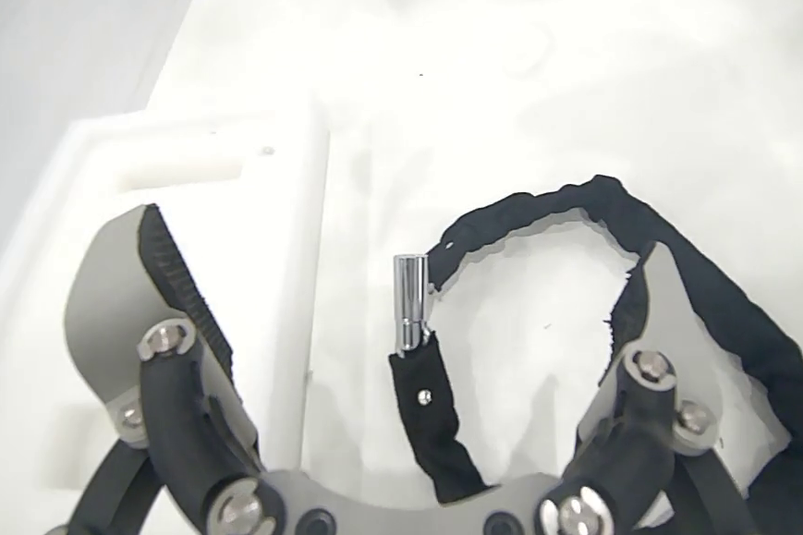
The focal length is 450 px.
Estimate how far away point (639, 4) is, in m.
0.386
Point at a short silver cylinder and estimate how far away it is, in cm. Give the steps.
Position in the image: (410, 300)
Opposite edges: (410, 254), (412, 350)
Apparent size = √((412 - 410)² + (350 - 254)²) = 96 px
True size ≈ 4.9 cm
Distance = focal length · true size / apparent size = 450 · 4.9 / 96 = 23.0 cm
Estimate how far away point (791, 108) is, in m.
0.303
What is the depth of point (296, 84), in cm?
38.9
